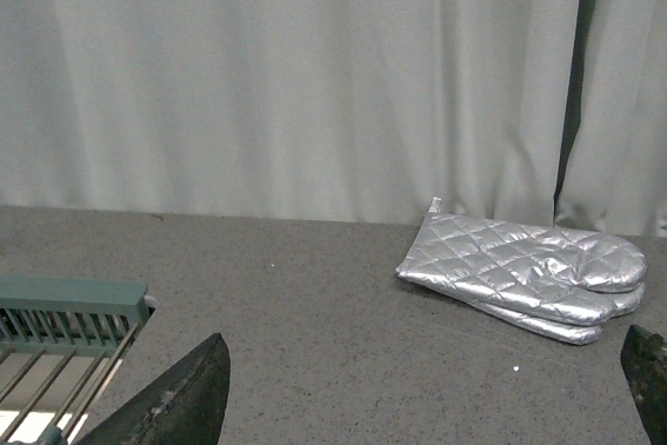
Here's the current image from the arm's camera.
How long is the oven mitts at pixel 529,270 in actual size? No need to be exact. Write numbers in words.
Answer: ten inches
